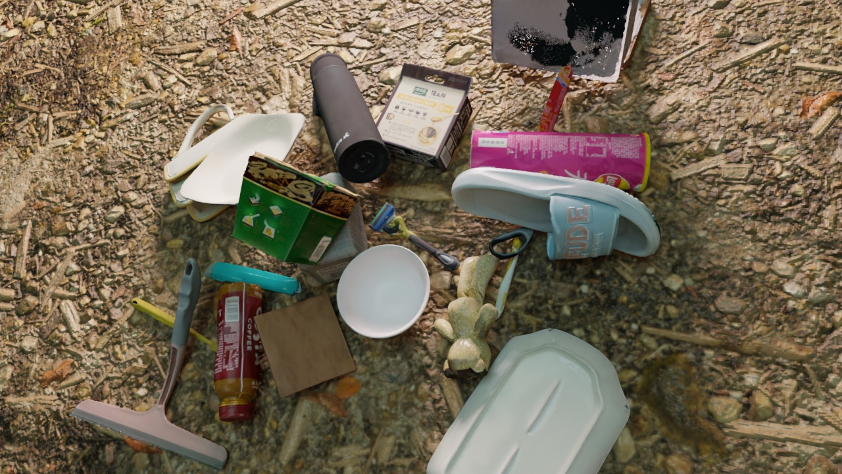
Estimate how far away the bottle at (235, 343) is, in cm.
78.8
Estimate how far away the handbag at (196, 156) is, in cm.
93.1
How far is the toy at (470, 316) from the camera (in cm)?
72.6
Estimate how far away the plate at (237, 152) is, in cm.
81.9
